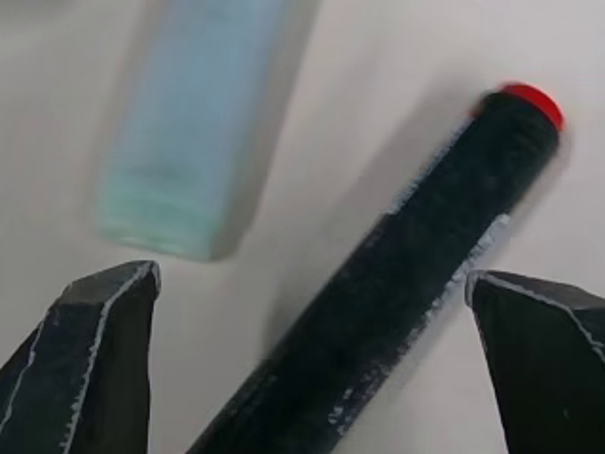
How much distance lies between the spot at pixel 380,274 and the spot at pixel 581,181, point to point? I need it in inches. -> 2.1
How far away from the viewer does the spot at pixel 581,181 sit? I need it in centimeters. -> 16.1
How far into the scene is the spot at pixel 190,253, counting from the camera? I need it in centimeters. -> 15.1
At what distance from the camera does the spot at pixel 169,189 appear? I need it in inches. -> 6.1
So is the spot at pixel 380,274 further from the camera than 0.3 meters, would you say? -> nope
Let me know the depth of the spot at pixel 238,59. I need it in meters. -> 0.165
